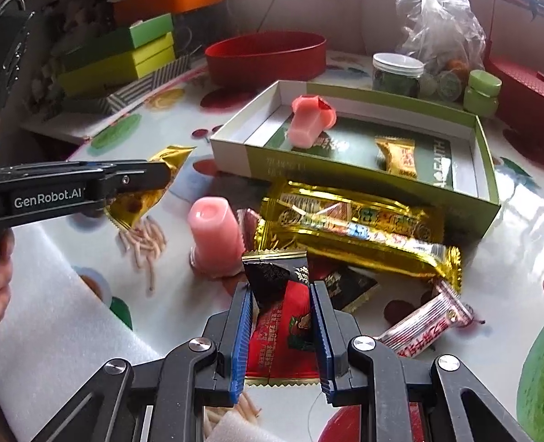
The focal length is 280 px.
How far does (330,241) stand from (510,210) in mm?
189

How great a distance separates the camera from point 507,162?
233 millimetres

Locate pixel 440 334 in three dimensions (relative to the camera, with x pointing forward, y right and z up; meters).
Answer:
(0.123, 0.090, -0.062)

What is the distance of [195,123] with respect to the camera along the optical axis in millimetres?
339

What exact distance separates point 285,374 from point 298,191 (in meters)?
0.130

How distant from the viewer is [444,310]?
5.07 inches

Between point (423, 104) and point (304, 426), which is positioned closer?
point (304, 426)

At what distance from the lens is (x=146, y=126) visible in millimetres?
357

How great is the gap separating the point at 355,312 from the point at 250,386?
0.074m

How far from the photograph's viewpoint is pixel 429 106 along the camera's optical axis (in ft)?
0.835

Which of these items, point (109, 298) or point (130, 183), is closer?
point (130, 183)

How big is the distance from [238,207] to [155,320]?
0.109 m

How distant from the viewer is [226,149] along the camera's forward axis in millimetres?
236

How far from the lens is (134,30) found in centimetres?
37.8

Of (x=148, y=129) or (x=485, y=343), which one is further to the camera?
(x=148, y=129)

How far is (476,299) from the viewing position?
5.73 inches

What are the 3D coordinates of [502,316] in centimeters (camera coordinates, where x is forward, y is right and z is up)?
(13.2, 15.3, -6.4)

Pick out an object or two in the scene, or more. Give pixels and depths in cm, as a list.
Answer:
- pink jelly cup [214,233]: 16.5 cm
- pink striped packet [429,320]: 12.6 cm
